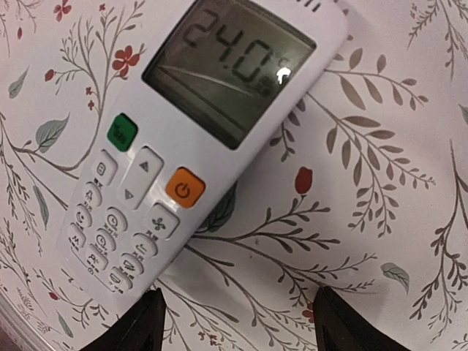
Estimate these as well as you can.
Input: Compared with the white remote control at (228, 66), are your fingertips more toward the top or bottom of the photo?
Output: The fingertips are nearer the bottom of the photo than the white remote control at (228, 66).
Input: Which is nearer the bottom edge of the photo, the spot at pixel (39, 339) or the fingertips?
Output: The spot at pixel (39, 339) is closer to the bottom edge than the fingertips.
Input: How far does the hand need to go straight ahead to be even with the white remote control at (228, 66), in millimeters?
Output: Roughly 5 mm ahead of the tips.
